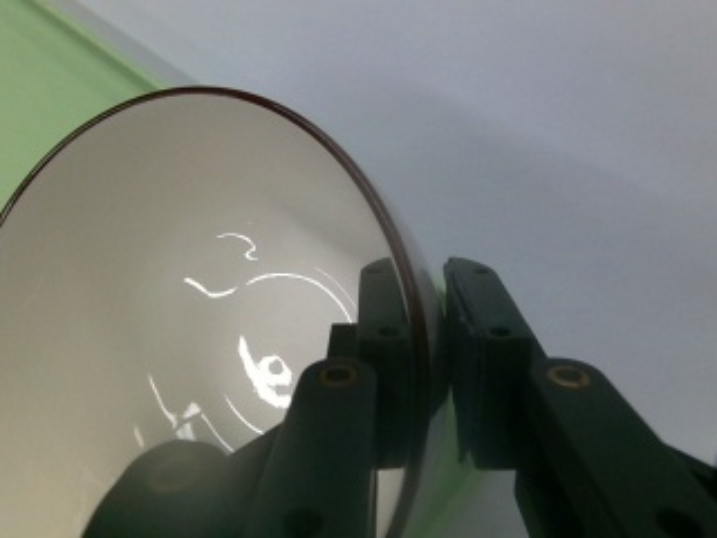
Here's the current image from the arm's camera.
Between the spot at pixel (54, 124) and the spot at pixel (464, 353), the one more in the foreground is the spot at pixel (464, 353).
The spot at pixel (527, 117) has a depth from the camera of 16.3 cm.
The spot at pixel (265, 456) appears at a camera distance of 6.4 cm.
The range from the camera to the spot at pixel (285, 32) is 20.0 cm.
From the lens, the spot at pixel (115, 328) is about 14.1 cm away.
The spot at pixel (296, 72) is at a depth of 19.3 cm.
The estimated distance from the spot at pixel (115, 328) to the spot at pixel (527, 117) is 14.6 cm.
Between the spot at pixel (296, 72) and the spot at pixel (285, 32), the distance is 2.1 cm.
